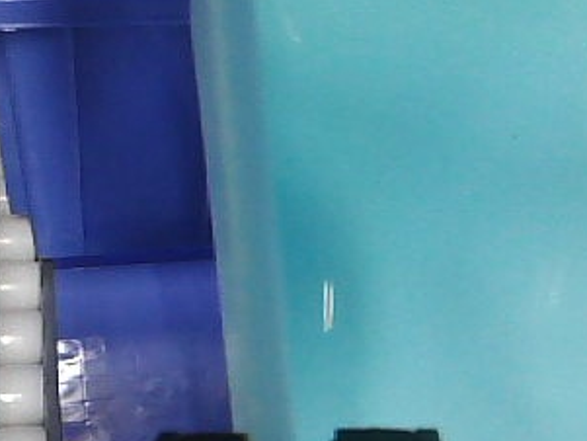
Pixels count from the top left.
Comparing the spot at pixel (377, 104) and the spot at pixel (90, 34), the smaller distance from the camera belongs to the spot at pixel (377, 104).
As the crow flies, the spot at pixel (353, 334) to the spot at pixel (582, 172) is 64 mm.
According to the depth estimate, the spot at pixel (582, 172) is 220 mm from the camera.
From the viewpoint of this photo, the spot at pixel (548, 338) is 218 mm away.
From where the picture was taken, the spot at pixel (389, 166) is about 231 mm away.
